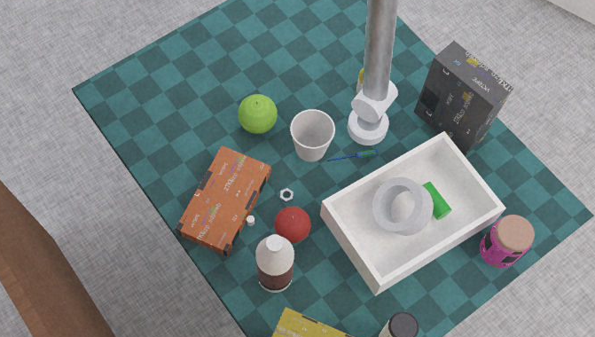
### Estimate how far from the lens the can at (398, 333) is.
1.14 m

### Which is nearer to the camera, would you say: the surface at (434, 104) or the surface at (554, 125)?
The surface at (434, 104)

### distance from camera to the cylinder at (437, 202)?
1.35 m

